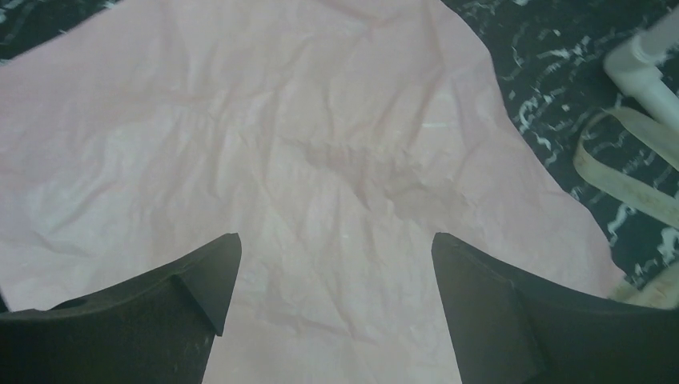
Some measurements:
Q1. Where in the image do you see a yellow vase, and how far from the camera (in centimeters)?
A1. I can't spot any yellow vase.

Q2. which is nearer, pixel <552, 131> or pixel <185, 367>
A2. Pixel <185, 367>

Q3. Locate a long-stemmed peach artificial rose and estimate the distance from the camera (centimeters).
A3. I can't find the long-stemmed peach artificial rose in this picture.

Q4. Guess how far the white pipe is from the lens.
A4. 34.0 centimetres

